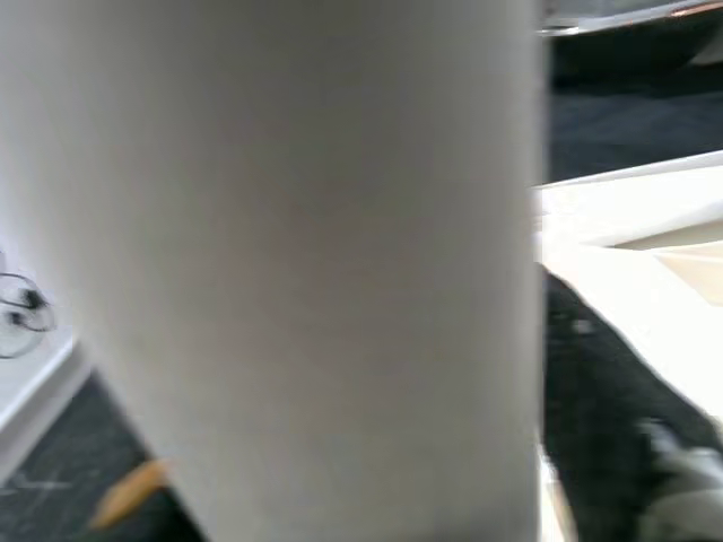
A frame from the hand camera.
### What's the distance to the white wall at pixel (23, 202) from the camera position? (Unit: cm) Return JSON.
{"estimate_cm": 5.1}

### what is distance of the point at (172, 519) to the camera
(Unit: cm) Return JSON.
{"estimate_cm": 6.6}

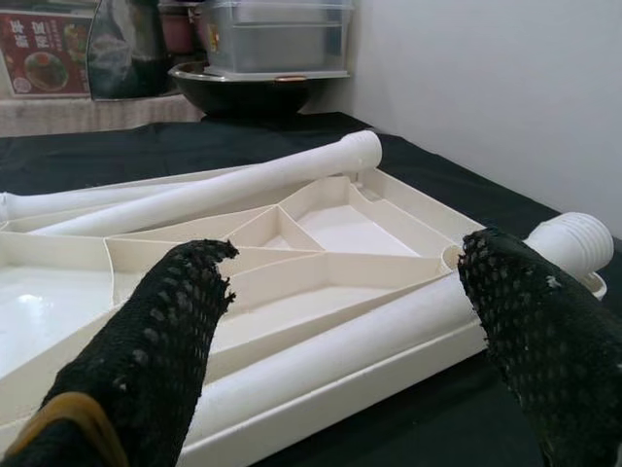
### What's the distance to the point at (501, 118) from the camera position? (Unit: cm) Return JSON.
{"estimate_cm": 52.7}

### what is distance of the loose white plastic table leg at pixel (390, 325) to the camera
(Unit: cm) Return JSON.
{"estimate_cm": 21.3}

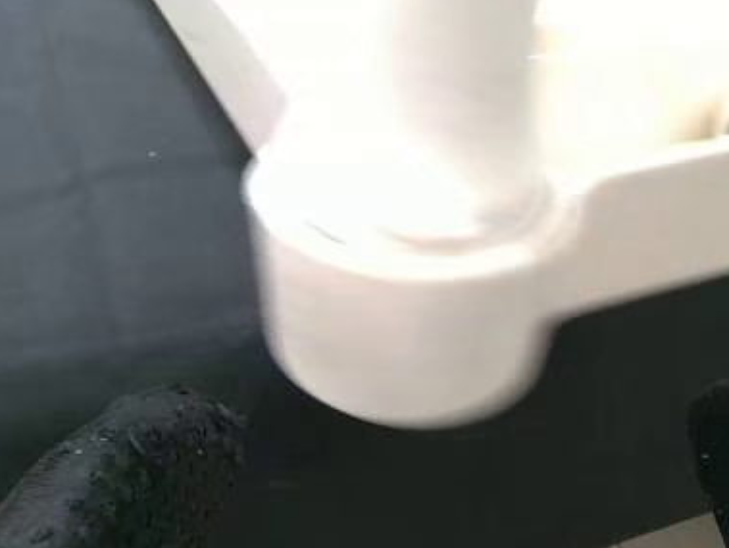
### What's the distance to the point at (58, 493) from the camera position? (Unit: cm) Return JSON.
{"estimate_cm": 6.8}

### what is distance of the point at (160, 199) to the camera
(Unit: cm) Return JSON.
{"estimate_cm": 20.6}

